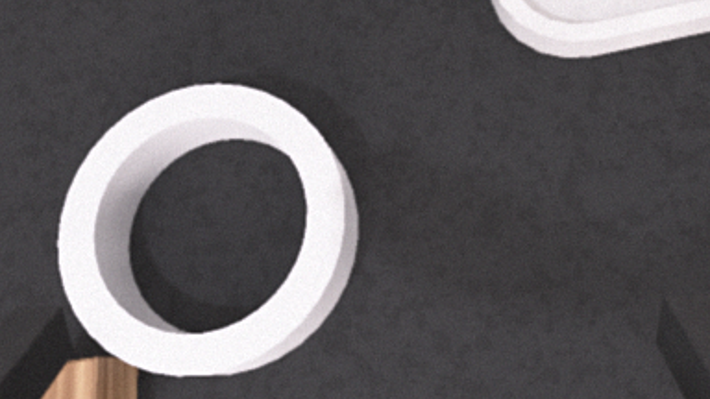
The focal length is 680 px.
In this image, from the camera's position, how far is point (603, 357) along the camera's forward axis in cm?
22.5

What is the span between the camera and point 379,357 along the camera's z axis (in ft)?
0.786

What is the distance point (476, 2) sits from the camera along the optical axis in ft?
0.867

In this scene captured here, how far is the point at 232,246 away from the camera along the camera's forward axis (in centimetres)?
26.0

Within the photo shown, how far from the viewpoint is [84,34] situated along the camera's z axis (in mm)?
295

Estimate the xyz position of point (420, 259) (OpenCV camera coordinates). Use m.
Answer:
(0.024, 0.021, 0.245)

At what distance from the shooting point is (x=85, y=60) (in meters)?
0.292

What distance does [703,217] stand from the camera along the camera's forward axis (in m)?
0.228

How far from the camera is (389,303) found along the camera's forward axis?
243mm

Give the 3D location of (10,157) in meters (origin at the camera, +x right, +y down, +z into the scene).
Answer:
(-0.138, -0.017, 0.287)

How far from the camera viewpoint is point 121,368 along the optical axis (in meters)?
0.244
